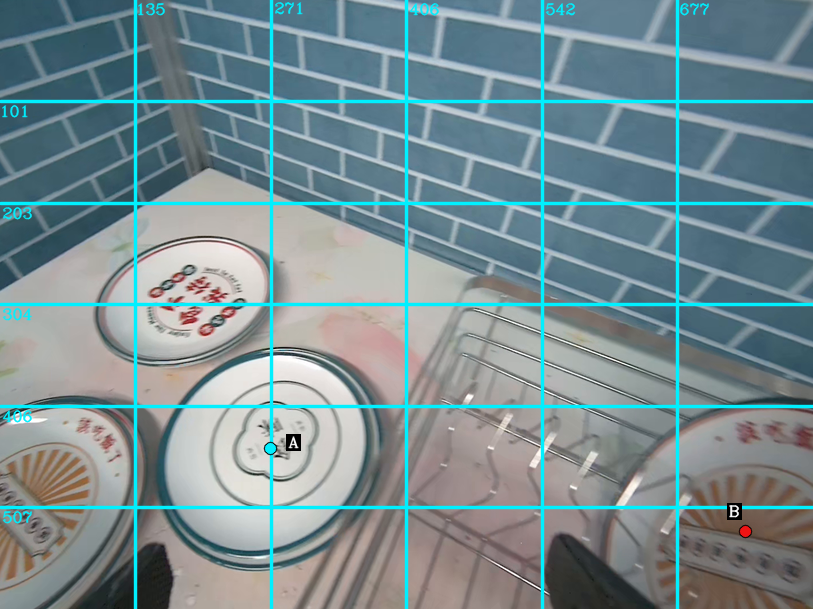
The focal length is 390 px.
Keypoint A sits 13.9 inches from the camera.
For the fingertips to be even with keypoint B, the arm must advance 3.7 inches.
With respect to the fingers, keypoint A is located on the left.
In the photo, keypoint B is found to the right of the gripper.
